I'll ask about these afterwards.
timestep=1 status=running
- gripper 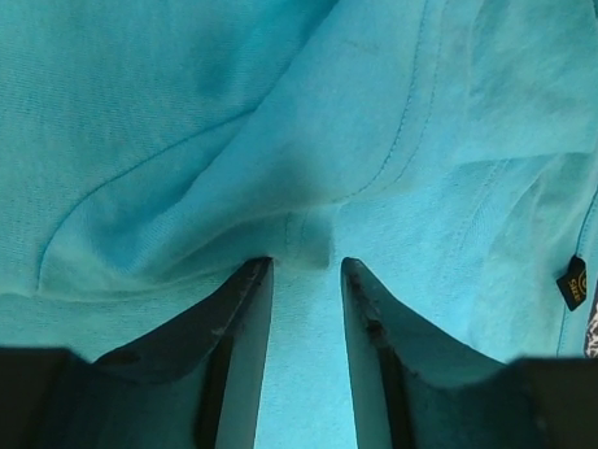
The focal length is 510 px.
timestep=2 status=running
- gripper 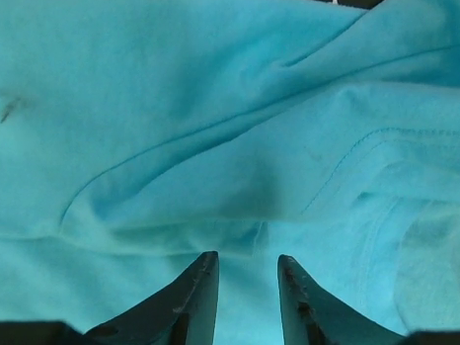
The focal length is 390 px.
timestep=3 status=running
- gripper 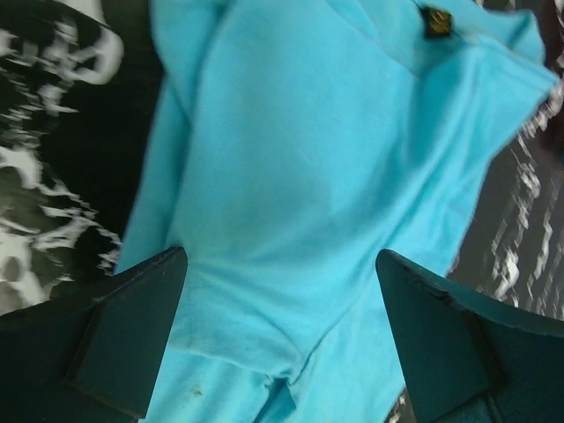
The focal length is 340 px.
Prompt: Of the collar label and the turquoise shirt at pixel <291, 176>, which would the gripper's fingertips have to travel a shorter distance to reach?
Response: The turquoise shirt.

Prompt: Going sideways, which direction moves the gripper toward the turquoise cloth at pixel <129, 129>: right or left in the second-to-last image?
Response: Left.

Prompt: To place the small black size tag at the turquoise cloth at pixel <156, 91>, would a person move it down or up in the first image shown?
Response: Up.

